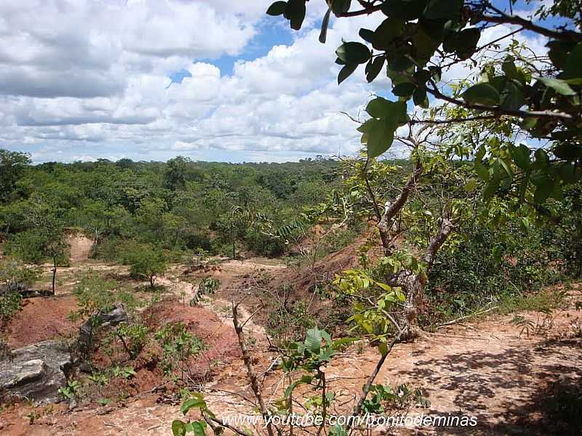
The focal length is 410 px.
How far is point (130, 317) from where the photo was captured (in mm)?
11164

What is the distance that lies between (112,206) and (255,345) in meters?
25.2

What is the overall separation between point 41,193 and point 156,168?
33336mm

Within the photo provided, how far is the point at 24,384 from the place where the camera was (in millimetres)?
6340

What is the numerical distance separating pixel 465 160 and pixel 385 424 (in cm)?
280

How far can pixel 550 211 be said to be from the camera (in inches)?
70.4

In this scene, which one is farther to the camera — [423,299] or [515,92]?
[423,299]

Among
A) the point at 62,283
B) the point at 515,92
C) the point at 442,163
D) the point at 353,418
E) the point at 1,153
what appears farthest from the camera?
the point at 1,153

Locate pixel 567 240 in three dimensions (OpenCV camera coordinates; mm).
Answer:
(2393, 192, 3533)

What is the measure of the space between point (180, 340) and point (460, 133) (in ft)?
14.7

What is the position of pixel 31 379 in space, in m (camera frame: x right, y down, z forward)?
(-4.10, 2.56, 6.45)

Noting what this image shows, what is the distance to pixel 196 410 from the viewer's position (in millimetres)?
3576

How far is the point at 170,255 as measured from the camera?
1988cm

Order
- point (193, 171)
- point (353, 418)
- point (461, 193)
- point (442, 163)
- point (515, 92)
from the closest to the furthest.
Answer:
point (515, 92), point (353, 418), point (442, 163), point (461, 193), point (193, 171)

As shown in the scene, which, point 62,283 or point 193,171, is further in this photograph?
point 193,171

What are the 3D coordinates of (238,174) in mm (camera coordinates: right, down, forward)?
(-6727, -5614, 52000)

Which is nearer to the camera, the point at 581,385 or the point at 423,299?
the point at 581,385

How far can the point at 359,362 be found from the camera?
405 centimetres

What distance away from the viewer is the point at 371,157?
0.61 metres

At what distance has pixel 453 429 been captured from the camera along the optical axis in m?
2.58

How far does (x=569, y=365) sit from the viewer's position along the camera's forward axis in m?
3.47

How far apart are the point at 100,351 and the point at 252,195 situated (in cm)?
2047

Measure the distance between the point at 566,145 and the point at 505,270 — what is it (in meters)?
6.61
